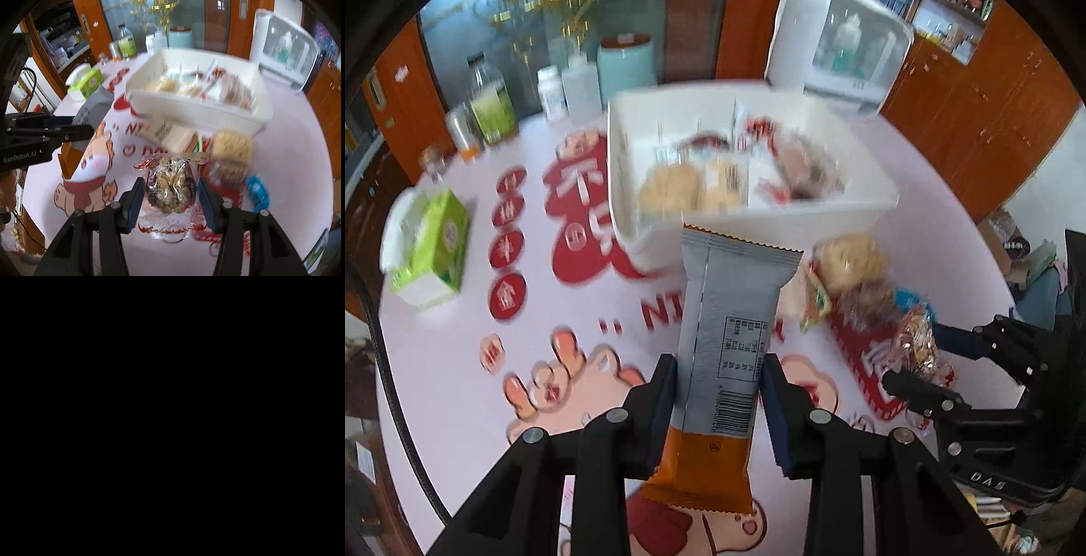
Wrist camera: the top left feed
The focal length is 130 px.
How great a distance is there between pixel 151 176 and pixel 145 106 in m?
0.21

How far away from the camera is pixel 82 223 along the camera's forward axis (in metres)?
0.05

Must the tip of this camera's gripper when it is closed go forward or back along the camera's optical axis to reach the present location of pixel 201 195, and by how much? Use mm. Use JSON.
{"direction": "back", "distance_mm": 33}

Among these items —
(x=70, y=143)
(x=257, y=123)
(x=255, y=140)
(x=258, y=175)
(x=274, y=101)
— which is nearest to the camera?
(x=70, y=143)

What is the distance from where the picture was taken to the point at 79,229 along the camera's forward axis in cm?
4.7

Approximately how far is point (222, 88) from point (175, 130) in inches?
6.65

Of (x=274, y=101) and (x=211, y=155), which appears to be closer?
(x=211, y=155)

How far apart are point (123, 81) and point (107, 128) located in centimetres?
21.7

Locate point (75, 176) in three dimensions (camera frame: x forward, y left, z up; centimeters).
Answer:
(25.6, 23.9, -7.6)

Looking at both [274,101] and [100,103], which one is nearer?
[100,103]

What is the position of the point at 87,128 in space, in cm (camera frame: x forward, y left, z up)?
(12.3, 9.4, 2.0)

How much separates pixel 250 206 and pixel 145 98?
0.980 feet

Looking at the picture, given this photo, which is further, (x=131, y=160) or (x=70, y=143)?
(x=131, y=160)

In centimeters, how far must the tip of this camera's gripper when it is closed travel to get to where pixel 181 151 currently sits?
10.9

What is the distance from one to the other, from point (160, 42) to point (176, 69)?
0.546ft

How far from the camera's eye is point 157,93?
227 millimetres

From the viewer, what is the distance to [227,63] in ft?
1.03

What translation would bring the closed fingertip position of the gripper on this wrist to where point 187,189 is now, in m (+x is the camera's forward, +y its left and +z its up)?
(-0.029, -0.012, 0.002)

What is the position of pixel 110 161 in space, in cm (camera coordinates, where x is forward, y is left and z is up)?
(26.8, 13.5, -3.4)

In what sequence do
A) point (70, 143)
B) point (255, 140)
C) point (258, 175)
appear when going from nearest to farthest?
point (70, 143)
point (258, 175)
point (255, 140)

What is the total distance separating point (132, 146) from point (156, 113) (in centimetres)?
9.1

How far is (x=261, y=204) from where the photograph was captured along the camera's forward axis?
0.17 metres

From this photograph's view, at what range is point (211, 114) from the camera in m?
0.23

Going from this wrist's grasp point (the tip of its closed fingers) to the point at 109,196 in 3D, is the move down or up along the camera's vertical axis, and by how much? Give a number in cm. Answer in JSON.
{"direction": "down", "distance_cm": 6.6}

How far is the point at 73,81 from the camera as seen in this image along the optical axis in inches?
12.84

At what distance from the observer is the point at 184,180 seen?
0.332 feet

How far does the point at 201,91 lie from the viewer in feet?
1.04
